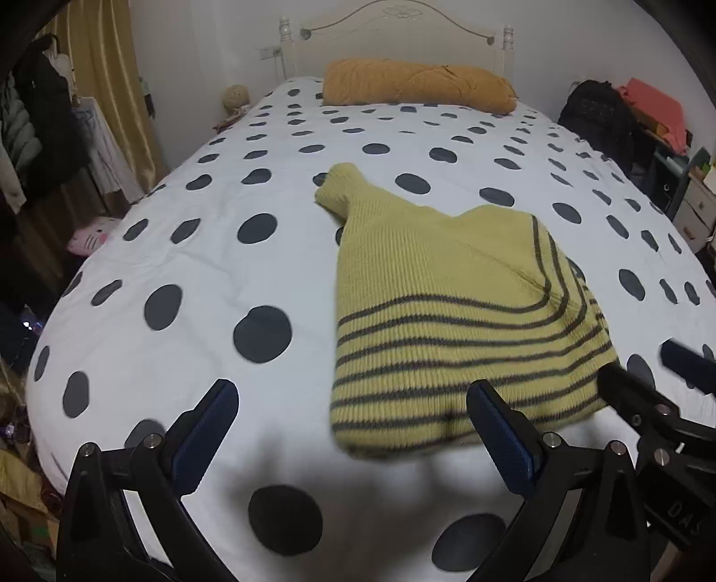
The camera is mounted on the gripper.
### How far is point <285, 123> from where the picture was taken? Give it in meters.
roughly 0.766 m

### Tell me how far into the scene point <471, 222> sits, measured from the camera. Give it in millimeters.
roughly 280 mm

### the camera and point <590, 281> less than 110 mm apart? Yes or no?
no

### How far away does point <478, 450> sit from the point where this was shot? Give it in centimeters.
roughly 17.6 cm

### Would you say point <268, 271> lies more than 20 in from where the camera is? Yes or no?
no

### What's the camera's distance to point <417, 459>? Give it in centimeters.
roughly 17.7 cm

